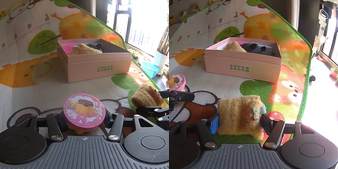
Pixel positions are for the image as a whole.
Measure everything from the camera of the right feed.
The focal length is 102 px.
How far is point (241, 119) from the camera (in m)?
0.122
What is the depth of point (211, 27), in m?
0.543
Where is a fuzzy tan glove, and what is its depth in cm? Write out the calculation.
Position in the image: (239, 114)
Edge pixels: (218, 115), (259, 118)
Size in the image = sqrt((259 - 218)**2 + (118 - 115)**2) = 41 px
Actual size ~ 5.2 cm
Depth = focal length * actual size / size in the image = 102 * 5.2 / 41 = 12.9 cm
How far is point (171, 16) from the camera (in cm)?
120.0
